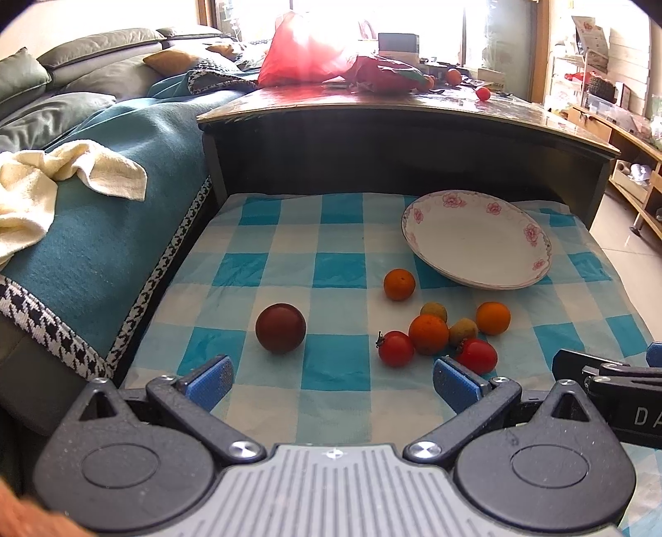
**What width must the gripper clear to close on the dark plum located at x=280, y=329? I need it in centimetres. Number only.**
4.3

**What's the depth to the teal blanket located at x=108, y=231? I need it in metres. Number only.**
0.225

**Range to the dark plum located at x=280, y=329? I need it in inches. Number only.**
9.5

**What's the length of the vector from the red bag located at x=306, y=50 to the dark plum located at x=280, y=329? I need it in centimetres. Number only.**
63.6

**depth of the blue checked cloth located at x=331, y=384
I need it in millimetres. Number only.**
238

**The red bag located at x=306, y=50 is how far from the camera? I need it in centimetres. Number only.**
53.7

